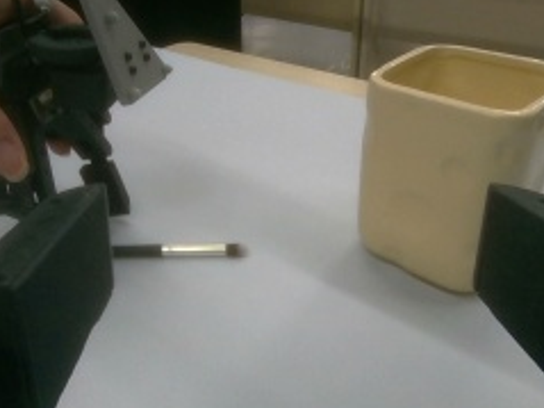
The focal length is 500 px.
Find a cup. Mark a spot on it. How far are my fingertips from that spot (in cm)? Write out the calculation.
Where the fingertips would meet: pixel (286, 216), depth ≈ 11.2 cm
Cup: pixel (458, 158), depth ≈ 23.1 cm
Forward = object depth − fingertip depth = 23.1 − 11.2 = 11.9 cm
Right of the fingertips ≈ 9.0 cm
Down from the fingertips ≈ -1.8 cm
Straight-line distance = √(forward² + right² + down²) = √(11.9² + 9.0² + (-1.8)²) = 15.0 cm
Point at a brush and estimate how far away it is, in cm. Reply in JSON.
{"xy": [178, 247], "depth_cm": 31.9}
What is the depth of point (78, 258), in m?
0.080
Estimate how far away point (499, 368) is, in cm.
23.5
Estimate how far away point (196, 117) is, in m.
0.484
